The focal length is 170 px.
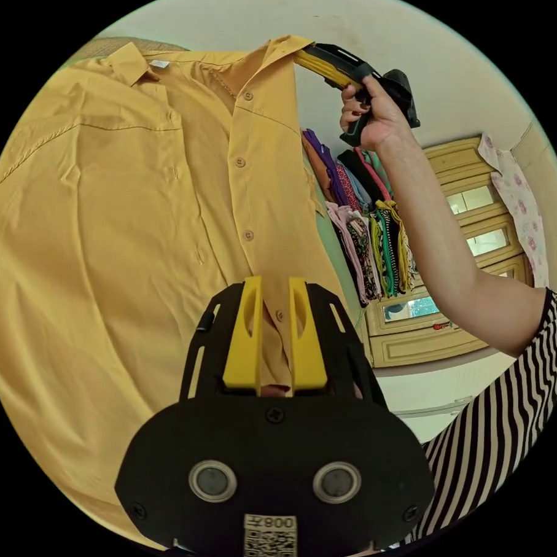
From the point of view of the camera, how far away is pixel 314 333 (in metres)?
0.081

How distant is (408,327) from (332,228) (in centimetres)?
148.3

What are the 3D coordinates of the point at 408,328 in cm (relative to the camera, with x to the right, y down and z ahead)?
(131.4, 48.7, 141.9)

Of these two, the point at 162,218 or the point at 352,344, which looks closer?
the point at 352,344

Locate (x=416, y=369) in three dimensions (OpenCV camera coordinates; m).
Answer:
(1.467, 0.941, 1.329)

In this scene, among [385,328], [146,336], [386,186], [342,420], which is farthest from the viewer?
[385,328]

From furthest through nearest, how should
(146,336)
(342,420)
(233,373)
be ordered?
(146,336)
(233,373)
(342,420)

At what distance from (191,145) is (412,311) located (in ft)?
6.454

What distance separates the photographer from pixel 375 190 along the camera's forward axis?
0.986 m

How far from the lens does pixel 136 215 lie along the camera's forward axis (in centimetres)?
12.4

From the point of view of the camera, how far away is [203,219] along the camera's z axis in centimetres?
18.4

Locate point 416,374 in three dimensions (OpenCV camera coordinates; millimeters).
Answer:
(1450, 980, 1294)

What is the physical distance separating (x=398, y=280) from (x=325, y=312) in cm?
70.3

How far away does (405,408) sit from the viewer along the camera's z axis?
52.04 inches

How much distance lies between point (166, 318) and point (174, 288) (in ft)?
0.098

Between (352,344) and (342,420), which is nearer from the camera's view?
(342,420)

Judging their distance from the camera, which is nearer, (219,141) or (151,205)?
(151,205)

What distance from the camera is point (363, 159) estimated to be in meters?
0.947

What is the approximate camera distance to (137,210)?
0.415 ft

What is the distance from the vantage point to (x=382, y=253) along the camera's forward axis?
660mm

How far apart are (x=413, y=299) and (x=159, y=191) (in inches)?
76.56

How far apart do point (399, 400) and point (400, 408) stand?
13.2 cm

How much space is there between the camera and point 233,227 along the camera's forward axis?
0.218 m
